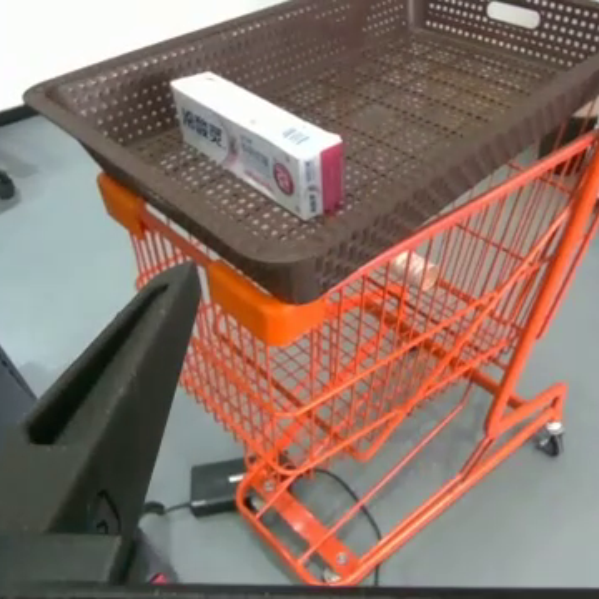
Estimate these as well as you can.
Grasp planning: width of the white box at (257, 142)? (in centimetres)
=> 6.6 cm
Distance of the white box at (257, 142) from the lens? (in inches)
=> 16.1 in
